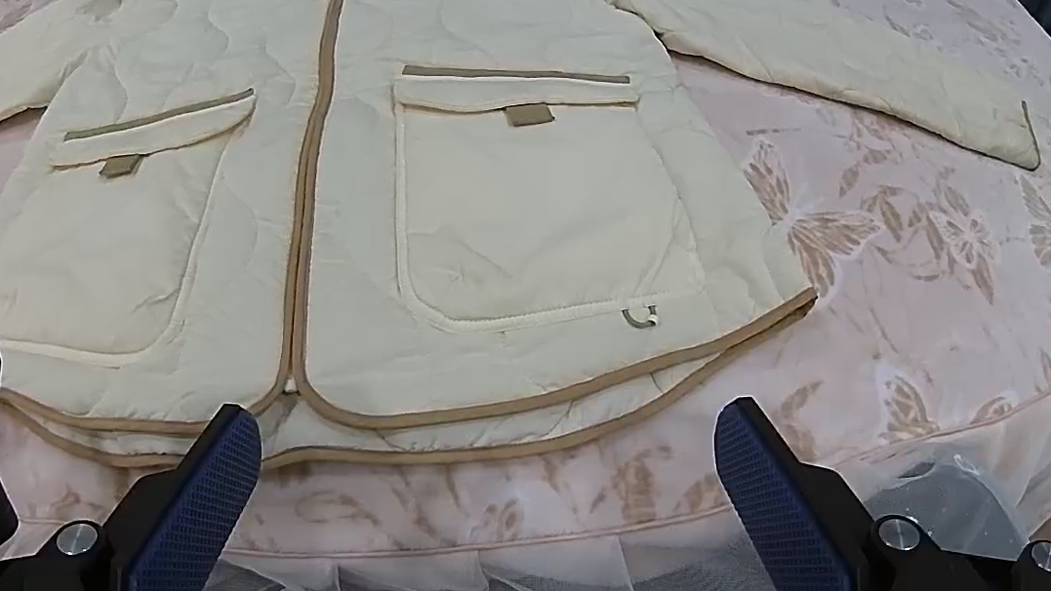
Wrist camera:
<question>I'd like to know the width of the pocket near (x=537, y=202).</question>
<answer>16.0 centimeters</answer>
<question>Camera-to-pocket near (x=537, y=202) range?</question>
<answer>32.9 centimeters</answer>
